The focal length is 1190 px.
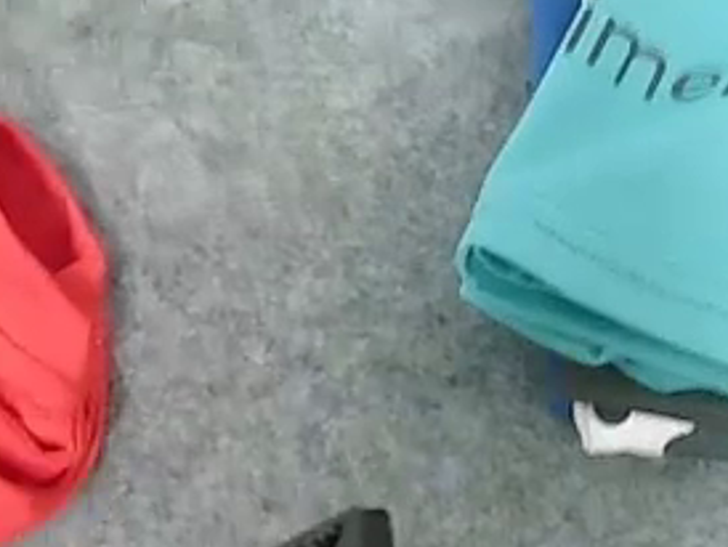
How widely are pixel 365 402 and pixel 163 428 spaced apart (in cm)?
5.0

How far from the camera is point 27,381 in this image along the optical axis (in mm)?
281

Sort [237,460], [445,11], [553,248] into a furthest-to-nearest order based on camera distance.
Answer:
[445,11] > [237,460] > [553,248]

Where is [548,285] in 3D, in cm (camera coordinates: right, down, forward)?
(4.0, 0.3, 25.8)

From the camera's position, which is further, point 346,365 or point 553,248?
point 346,365

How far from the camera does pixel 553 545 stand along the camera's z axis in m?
0.298

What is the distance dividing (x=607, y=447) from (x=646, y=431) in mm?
11

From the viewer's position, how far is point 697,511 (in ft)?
0.995

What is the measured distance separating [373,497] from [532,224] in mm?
85

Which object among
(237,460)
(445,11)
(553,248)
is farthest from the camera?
(445,11)

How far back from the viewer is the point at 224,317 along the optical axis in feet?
1.017

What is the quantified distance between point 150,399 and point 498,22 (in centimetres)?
14.1

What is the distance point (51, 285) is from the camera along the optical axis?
28.2 centimetres

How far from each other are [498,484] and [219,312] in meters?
0.084

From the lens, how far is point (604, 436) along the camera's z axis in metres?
0.290

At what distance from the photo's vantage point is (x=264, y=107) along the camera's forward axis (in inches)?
12.87

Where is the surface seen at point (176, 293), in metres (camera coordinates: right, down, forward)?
(-0.047, 0.005, 0.311)

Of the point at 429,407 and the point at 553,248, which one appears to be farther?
the point at 429,407

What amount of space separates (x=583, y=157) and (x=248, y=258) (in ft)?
0.307

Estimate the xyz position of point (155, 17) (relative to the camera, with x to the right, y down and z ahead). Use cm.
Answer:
(-5.5, -6.8, 33.3)

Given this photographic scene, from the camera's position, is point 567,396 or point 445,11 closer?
point 567,396

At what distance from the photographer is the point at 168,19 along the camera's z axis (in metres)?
0.333

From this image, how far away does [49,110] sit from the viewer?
1.060 feet
